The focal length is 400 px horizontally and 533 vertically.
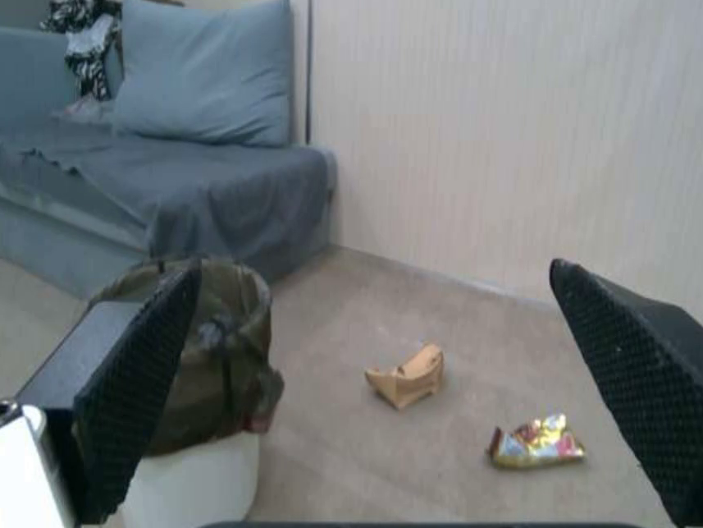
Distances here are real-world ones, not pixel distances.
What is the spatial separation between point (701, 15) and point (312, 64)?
1141 millimetres

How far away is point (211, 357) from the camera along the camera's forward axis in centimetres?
45.3

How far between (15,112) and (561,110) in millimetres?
2057

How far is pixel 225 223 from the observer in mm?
1028

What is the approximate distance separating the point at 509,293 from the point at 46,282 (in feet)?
4.894

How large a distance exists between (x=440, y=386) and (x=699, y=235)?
790mm

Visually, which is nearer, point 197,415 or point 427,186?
point 197,415

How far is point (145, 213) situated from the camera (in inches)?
34.93

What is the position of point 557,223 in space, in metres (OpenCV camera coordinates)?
(0.633, -0.093, 1.244)

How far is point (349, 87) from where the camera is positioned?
1.470 meters

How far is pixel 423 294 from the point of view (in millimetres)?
1338

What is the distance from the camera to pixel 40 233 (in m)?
1.187

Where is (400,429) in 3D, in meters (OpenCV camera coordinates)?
(0.097, 0.244, 0.796)

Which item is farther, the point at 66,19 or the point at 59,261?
the point at 66,19

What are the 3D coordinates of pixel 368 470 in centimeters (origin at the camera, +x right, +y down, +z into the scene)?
(3.0, 26.9, 70.2)

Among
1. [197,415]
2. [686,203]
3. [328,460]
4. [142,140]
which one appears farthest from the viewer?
[142,140]

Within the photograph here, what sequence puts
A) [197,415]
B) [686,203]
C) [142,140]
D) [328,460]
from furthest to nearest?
[142,140] > [686,203] > [328,460] > [197,415]

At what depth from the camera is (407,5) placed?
131.1 centimetres

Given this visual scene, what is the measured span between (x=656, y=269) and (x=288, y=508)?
1.128 meters

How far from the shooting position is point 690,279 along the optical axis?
3.675 feet

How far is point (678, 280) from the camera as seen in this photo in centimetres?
113.2

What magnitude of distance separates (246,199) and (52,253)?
0.633 metres

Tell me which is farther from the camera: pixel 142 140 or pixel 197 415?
pixel 142 140
